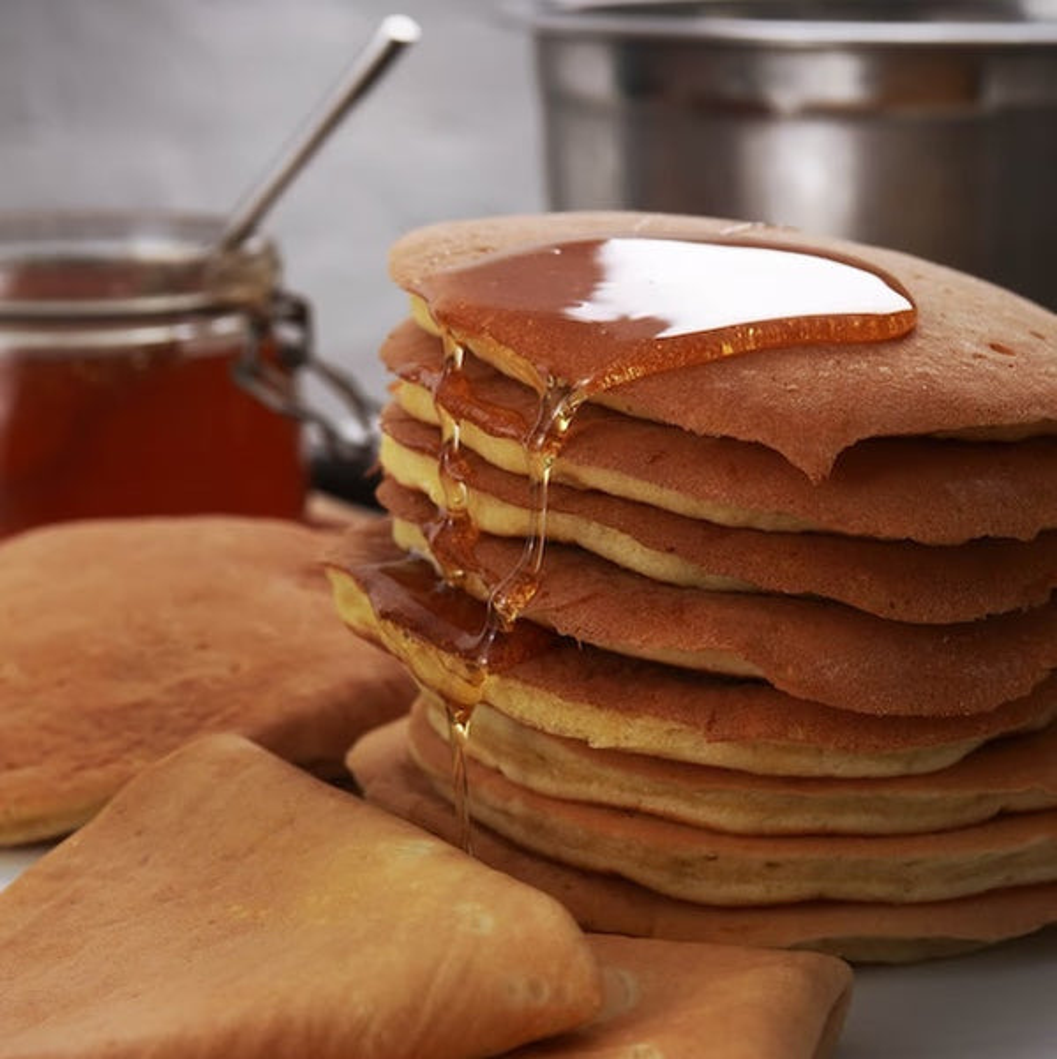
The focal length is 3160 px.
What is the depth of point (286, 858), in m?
0.472
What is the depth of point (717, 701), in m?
0.473
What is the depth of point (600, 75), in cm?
69.3
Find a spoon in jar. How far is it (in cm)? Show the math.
Location: (320, 126)
Endpoints: (219, 251), (410, 18)
Size in the image = sqrt((410 - 219)^2 + (251 - 18)^2) = 301 px
Physical size: about 6.5 cm
Depth = focal length * physical size / size in the image = 3160 * 6.5 / 301 = 68.2 cm
